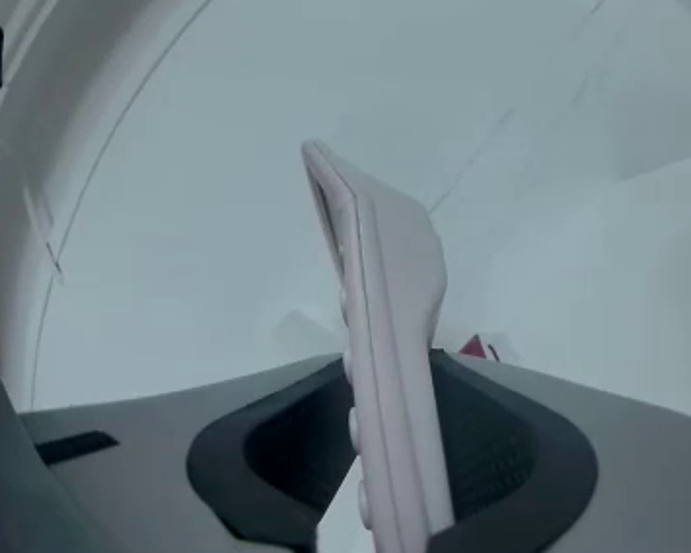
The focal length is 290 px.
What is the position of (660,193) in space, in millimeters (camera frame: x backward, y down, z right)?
(-311, -109, 531)

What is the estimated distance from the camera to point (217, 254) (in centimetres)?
78.7

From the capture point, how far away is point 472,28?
503 millimetres

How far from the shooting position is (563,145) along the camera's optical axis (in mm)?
487

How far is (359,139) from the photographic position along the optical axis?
639 millimetres

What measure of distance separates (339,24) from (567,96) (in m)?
0.628

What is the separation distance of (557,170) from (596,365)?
416 mm

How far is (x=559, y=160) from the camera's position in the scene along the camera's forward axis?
49.6 centimetres

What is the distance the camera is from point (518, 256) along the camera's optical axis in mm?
562

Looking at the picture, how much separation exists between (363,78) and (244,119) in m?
0.344

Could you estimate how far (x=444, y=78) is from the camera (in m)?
0.550

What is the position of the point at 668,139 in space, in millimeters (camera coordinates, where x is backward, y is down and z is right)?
(-385, -282, 760)

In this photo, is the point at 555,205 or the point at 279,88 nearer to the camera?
the point at 555,205

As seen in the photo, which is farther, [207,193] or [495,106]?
[207,193]

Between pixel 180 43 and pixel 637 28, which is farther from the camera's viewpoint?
pixel 180 43

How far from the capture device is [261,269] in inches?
29.55

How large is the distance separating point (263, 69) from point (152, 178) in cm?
48.5

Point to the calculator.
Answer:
[382,293]
